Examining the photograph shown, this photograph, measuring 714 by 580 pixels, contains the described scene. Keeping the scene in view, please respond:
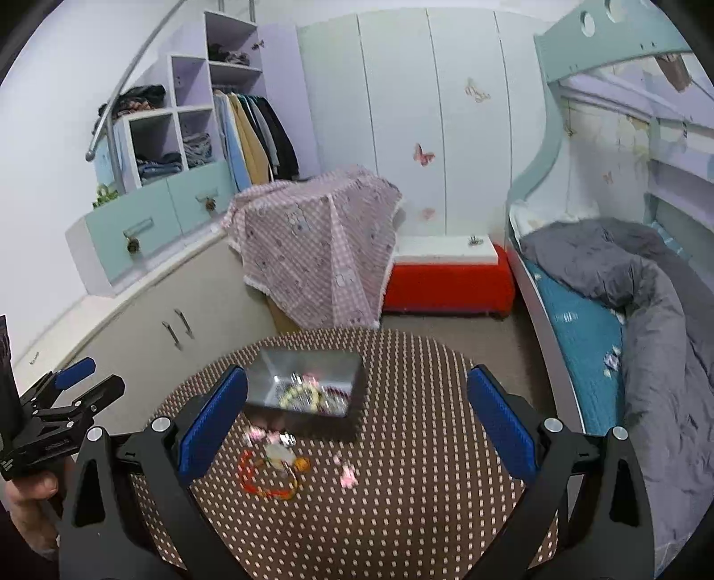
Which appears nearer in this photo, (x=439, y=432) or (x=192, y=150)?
(x=439, y=432)

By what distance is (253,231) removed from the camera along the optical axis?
107.0 centimetres

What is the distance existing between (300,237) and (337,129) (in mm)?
842

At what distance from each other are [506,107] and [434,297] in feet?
3.810

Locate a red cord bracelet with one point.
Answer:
(263,478)

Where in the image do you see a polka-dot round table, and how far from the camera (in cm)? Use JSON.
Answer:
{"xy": [401, 490], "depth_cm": 22.4}

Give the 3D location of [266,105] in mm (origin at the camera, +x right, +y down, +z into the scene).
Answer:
(-486, -1013, 1201)

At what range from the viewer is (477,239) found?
4.810 feet

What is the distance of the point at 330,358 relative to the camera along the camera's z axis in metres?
0.338

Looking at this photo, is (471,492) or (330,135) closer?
(471,492)

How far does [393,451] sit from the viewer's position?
268 millimetres

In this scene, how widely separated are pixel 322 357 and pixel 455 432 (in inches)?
7.36

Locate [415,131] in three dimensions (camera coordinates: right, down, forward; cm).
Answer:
(33.1, -87.7, 132.0)

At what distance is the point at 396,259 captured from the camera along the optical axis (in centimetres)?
144.9

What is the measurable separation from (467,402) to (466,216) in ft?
4.672

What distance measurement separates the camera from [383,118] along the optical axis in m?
1.321

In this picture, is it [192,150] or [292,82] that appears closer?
[192,150]

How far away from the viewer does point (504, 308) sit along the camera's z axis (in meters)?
1.359

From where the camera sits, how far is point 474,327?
141.0 centimetres
